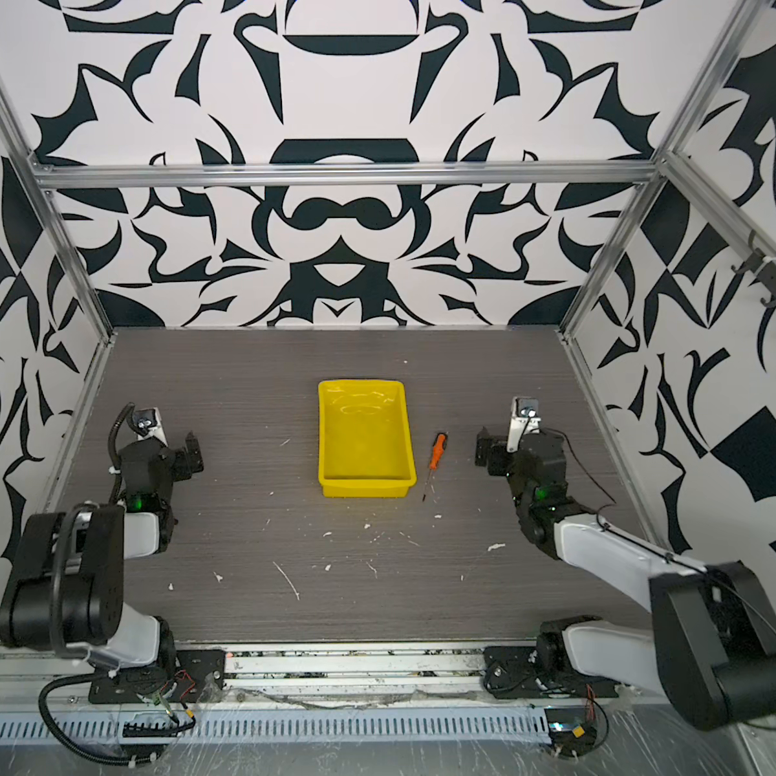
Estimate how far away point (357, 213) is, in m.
1.043
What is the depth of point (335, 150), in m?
0.927
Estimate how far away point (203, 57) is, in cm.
81.1
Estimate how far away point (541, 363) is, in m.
1.198
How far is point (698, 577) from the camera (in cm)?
47.1
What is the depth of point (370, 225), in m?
1.068
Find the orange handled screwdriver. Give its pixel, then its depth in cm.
(439, 444), 100.1 cm
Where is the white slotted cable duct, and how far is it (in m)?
(13, 727), 0.716 m
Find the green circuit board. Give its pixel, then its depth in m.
(573, 728), 0.717 m
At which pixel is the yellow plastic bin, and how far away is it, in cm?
(364, 436), 104.5 cm
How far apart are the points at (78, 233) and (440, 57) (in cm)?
79.5
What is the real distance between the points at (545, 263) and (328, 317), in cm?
52.5
